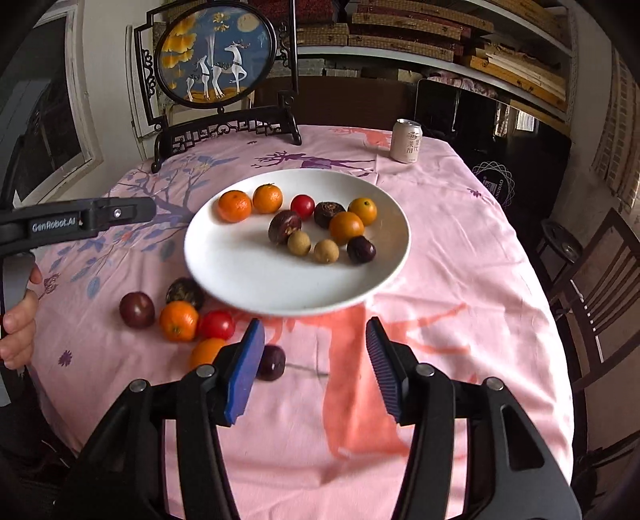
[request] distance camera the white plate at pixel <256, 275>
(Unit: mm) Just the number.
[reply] 249
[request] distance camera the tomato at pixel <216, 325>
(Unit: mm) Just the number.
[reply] 189
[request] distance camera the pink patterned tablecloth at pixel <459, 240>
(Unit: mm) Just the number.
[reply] 289
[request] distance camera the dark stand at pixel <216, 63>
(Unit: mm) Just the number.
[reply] 415
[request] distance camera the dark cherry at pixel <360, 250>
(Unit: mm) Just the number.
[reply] 245
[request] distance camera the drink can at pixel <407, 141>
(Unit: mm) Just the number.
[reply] 444
